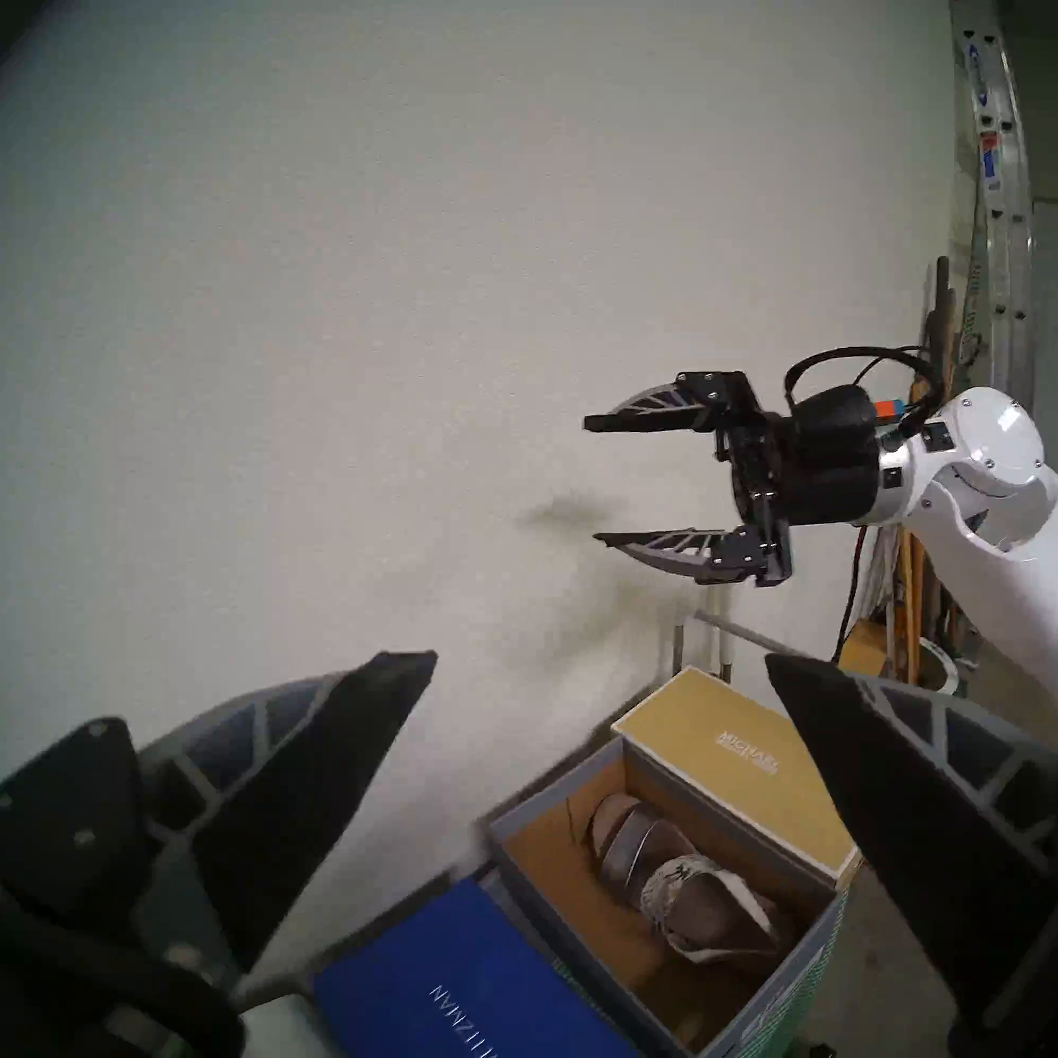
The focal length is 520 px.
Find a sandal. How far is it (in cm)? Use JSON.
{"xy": [701, 905], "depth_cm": 42.3}
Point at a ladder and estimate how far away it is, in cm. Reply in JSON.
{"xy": [1004, 174], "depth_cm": 131.6}
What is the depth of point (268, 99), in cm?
23.5
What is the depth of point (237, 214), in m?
0.247
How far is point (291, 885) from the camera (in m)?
0.065
